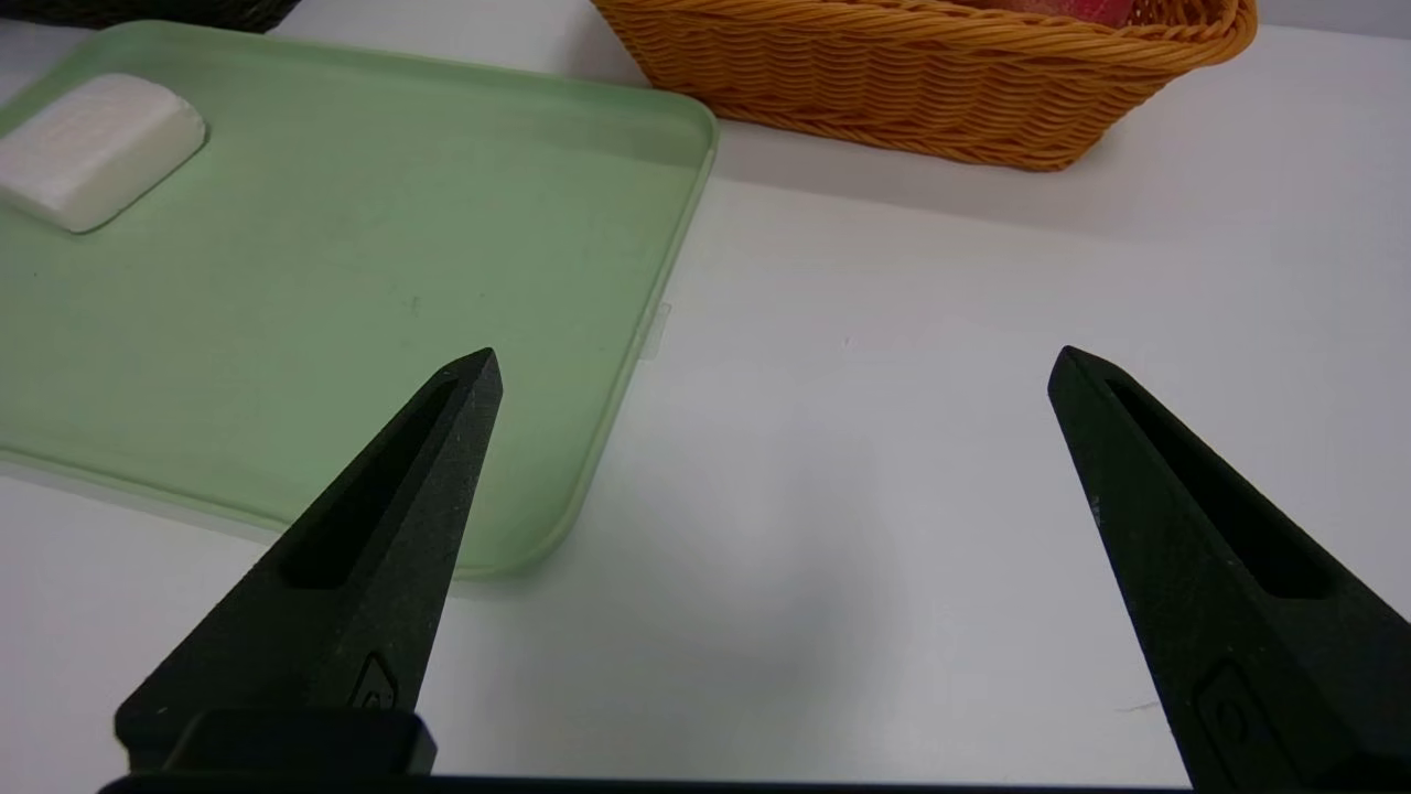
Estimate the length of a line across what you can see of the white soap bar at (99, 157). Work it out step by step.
Real size ≈ 6.5 cm
Opposite edges: (59, 98), (130, 202)
Apparent size = √((130 - 59)² + (202 - 98)²) = 126 px
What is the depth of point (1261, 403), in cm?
28.0
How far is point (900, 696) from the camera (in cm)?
22.6
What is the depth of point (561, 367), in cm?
29.4
